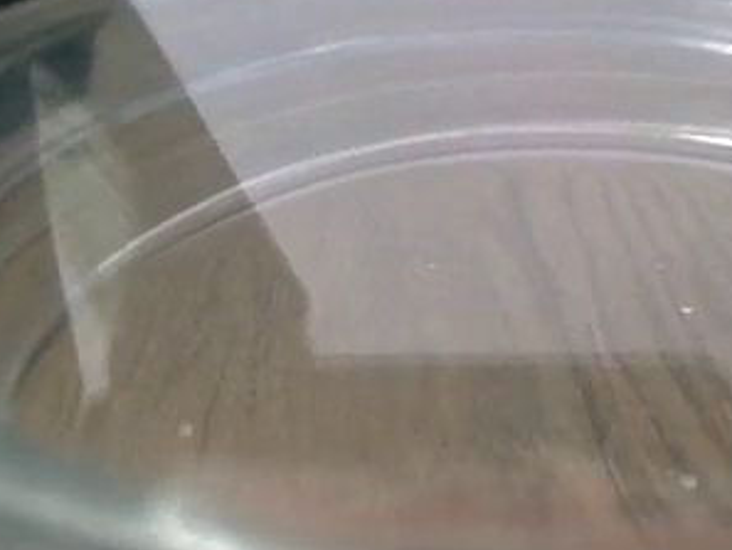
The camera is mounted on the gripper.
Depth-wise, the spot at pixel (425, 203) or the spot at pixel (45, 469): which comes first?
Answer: the spot at pixel (45, 469)
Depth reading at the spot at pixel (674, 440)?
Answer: about 0.203 metres
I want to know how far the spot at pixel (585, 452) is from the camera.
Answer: about 0.203 metres
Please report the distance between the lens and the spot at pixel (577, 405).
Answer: about 0.217 metres
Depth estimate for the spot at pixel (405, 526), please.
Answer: about 0.188 metres
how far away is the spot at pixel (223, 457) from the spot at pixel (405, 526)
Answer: about 0.047 metres
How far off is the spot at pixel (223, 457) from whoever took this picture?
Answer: about 0.213 metres
